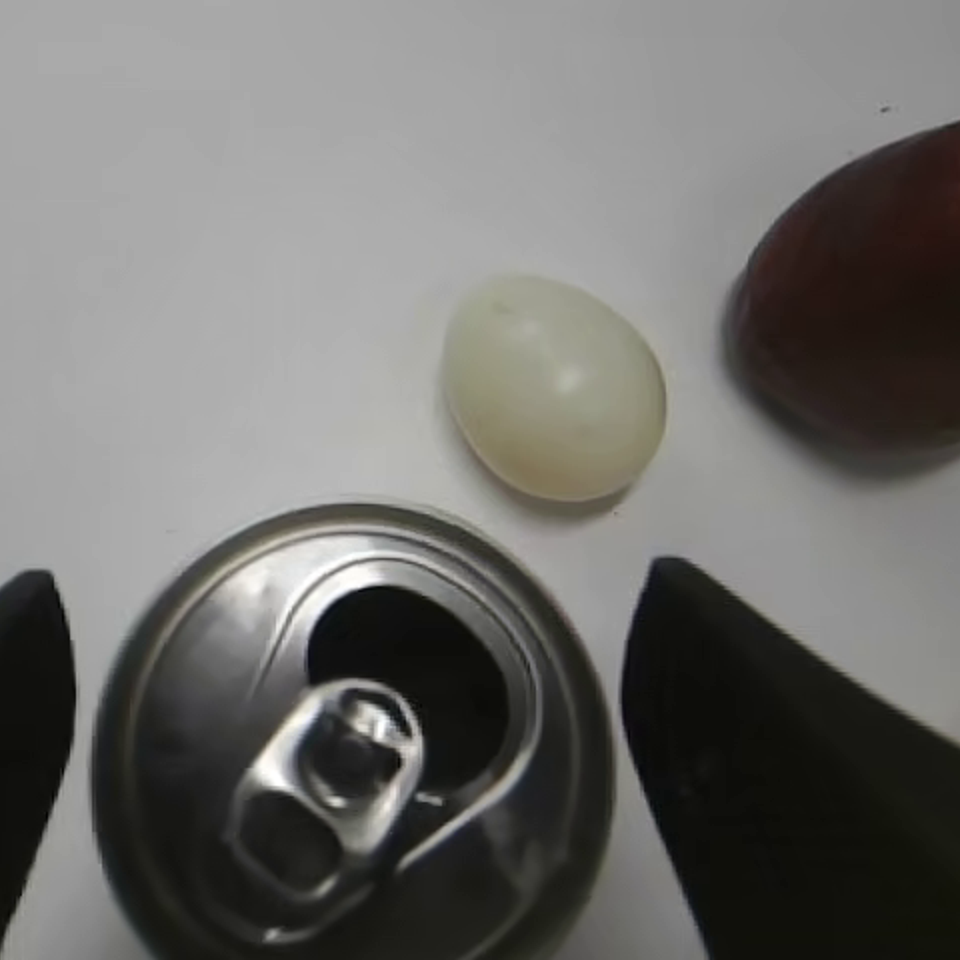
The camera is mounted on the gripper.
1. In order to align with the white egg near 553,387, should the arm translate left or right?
right
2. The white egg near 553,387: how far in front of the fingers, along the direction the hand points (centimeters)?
approximately 7.5 centimeters
